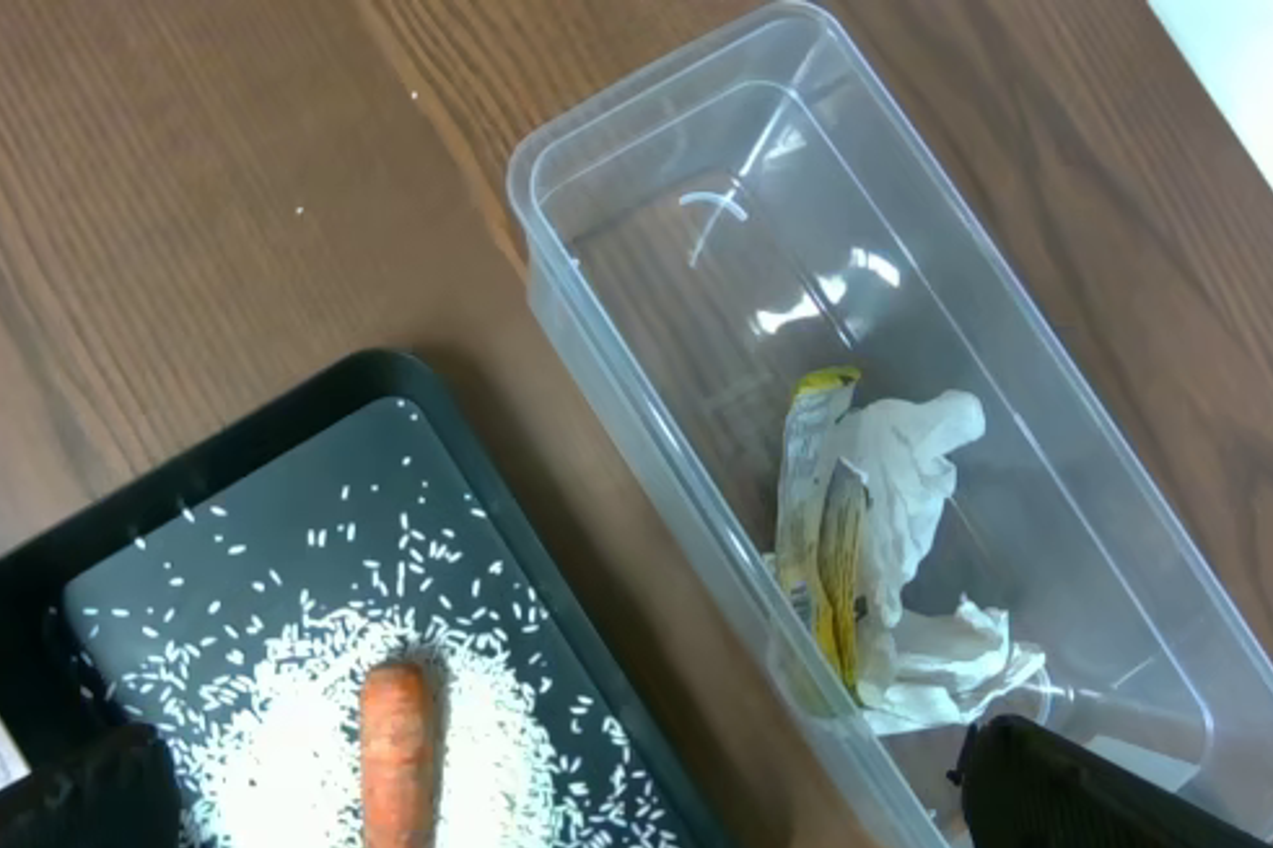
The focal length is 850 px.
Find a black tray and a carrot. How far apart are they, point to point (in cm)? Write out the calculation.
Black tray: at (29, 644), depth ≈ 31.6 cm
Carrot: at (397, 724), depth ≈ 31.1 cm
Difference in the image plane ≈ 14.4 cm
Depth difference = 31.6 - 31.1 = 0.5 cm
Total distance = sqrt(difference in the image plane^2 + depth difference^2) = sqrt(14.4^2 + 0.5^2) = 14.4 cm
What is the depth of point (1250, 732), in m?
0.29
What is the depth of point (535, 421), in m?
0.36
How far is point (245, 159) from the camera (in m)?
0.36
